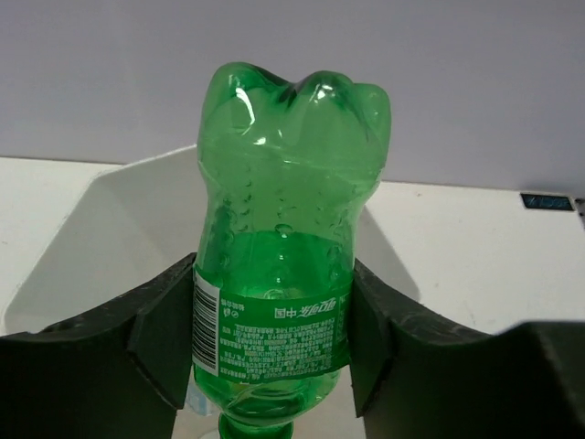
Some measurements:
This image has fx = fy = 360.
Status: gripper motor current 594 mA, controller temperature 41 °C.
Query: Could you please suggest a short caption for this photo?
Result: Upside-down green bottle held by a gripper
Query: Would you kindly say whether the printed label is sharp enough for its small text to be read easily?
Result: No, the small text on the label is too soft to be read easily.
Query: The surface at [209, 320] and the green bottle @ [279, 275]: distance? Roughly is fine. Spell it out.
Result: Twenty-six millimetres
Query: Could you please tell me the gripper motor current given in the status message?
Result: The gripper motor current is 594 mA.
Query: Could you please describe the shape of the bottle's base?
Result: The base is lobed, with several rounded bumps separated by grooves.
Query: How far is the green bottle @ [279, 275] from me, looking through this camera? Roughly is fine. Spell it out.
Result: One hundred nine millimetres
